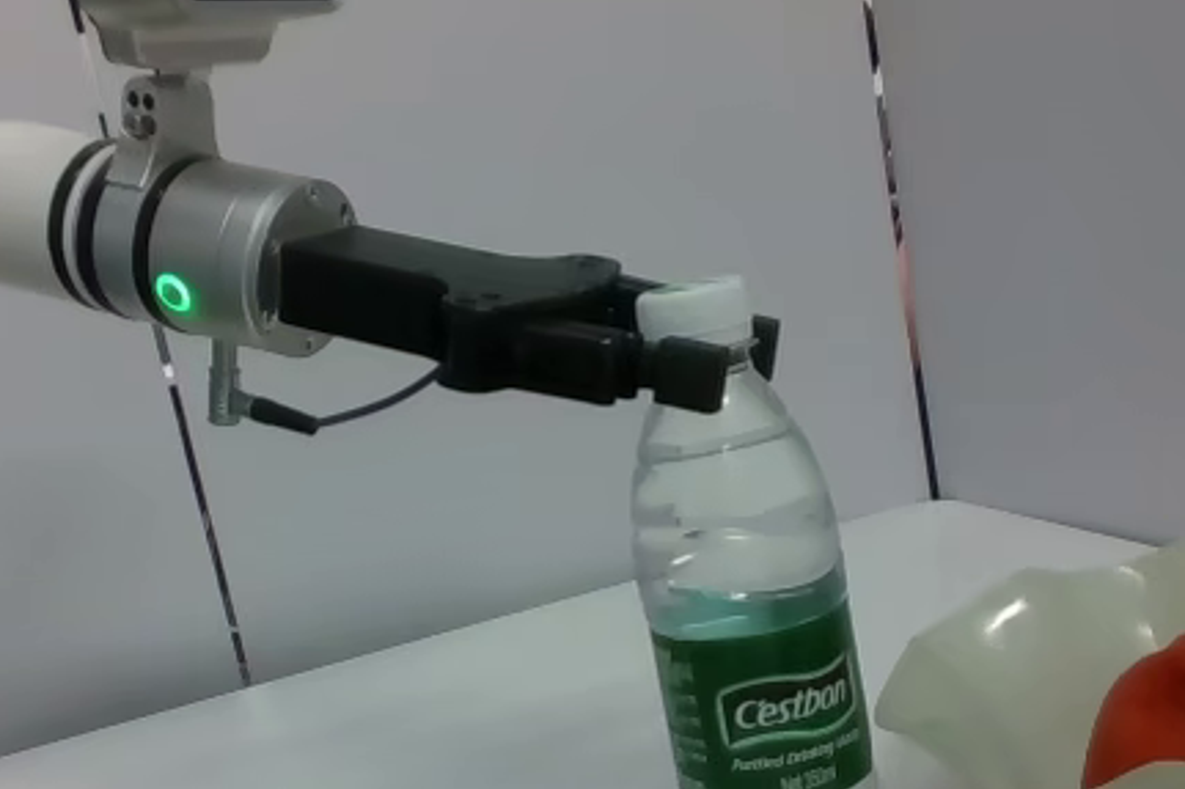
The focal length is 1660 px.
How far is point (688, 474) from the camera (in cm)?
47.4
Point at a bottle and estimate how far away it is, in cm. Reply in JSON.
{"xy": [729, 509], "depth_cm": 46.9}
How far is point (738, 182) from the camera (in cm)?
89.9
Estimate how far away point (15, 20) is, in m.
0.79
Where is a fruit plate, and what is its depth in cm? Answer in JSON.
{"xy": [999, 688], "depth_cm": 56.1}
